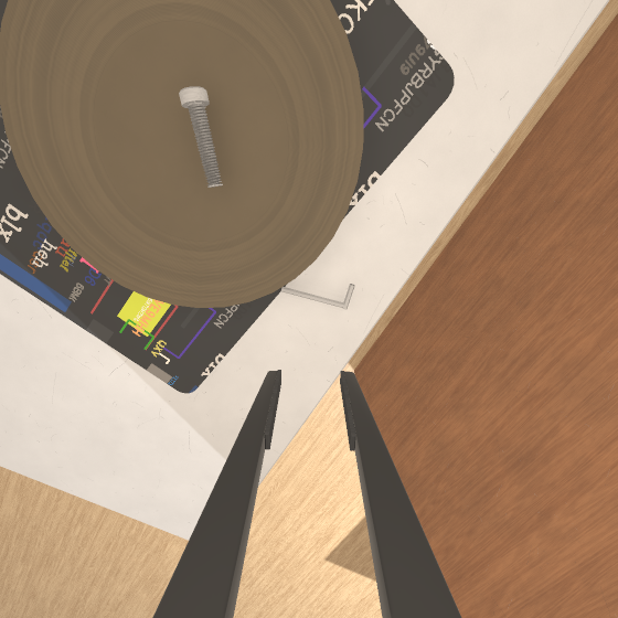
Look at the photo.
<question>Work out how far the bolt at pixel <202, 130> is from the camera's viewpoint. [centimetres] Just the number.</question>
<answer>22.2</answer>
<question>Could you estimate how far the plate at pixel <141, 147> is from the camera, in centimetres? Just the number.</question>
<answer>23.9</answer>
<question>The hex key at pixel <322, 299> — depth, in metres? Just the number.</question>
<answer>0.278</answer>
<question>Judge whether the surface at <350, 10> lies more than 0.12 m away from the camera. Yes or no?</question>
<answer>Yes.</answer>
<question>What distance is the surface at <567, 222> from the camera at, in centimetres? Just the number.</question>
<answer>56.5</answer>
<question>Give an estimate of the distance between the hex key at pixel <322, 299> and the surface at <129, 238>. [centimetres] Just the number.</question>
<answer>16.7</answer>
